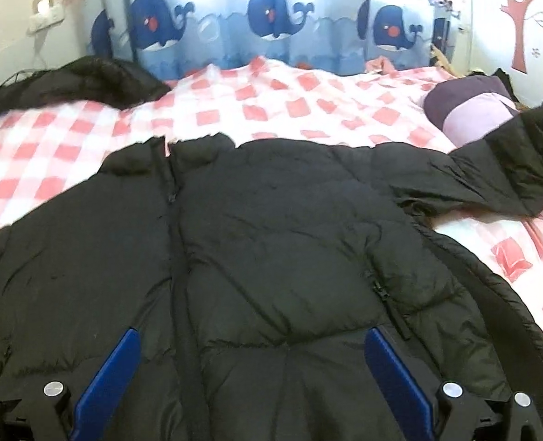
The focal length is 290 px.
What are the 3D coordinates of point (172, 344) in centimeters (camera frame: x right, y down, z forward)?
(-5.7, 7.1, 14.8)

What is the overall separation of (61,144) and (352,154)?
567mm

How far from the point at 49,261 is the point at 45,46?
0.945 m

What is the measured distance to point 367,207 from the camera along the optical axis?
0.970 ft

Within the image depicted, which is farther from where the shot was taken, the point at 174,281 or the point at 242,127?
the point at 242,127

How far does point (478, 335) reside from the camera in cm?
16.2

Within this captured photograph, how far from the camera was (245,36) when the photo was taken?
84.1 centimetres

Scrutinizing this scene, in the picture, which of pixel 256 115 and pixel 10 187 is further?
pixel 256 115

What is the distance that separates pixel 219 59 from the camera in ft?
2.842

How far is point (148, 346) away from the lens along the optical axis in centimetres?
14.4

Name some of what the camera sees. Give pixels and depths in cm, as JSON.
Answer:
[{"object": "bed", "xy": [33, 150], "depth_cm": 42.8}, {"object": "whale-print curtain", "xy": [271, 20], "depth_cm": 83.1}]

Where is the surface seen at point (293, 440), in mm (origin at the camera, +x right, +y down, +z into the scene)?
(13, 103, 106)

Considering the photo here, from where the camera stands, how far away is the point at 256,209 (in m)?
0.301

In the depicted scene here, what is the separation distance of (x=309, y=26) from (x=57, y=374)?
1143 millimetres

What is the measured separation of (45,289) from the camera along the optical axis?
0.188 metres

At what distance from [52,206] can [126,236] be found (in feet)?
0.563

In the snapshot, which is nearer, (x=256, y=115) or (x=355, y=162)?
(x=355, y=162)

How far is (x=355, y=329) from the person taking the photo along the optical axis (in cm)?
17.9
